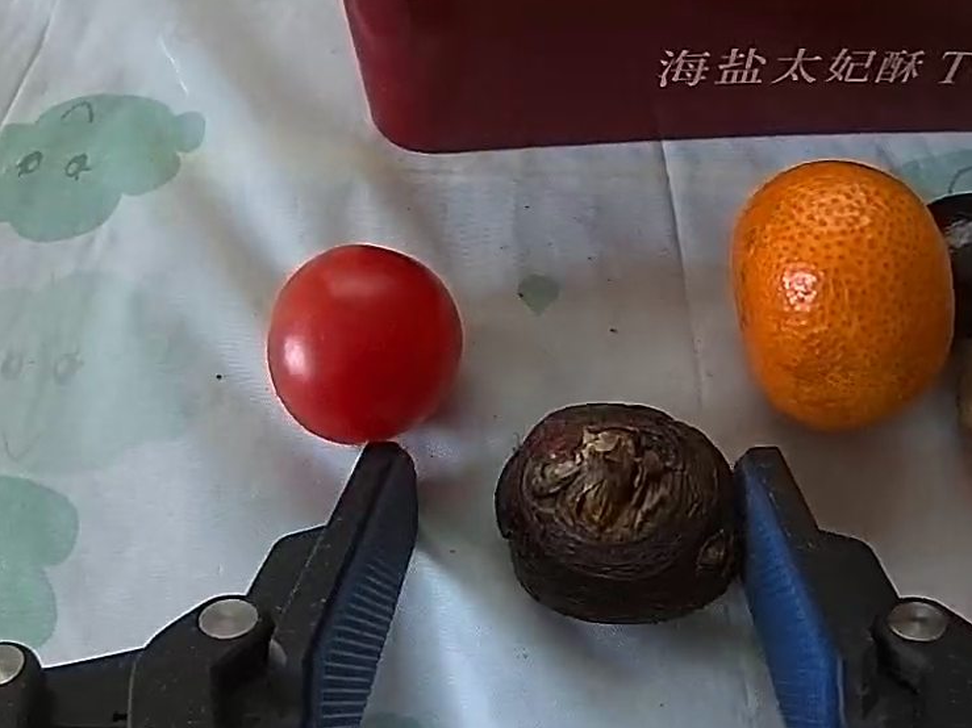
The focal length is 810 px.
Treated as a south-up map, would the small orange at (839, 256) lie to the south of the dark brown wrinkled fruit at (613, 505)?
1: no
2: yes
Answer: 2
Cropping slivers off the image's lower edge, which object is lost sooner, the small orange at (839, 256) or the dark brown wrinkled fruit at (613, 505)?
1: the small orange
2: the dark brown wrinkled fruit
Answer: 2
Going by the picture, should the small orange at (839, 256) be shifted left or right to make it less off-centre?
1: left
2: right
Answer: 1
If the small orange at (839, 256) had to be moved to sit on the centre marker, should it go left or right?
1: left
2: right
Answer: 1
